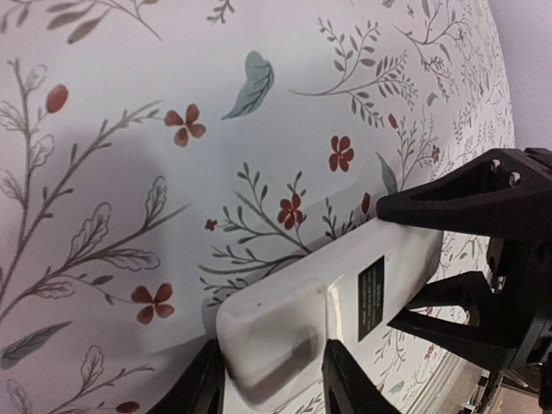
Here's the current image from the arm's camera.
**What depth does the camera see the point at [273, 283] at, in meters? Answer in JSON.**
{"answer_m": 0.091}

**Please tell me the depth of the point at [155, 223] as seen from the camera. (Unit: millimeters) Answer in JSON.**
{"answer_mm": 80}

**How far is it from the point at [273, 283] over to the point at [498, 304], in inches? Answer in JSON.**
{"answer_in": 5.0}

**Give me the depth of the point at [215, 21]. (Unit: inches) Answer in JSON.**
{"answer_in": 3.3}

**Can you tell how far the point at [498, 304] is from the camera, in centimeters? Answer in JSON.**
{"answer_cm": 11.8}

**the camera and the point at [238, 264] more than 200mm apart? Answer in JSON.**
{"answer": false}

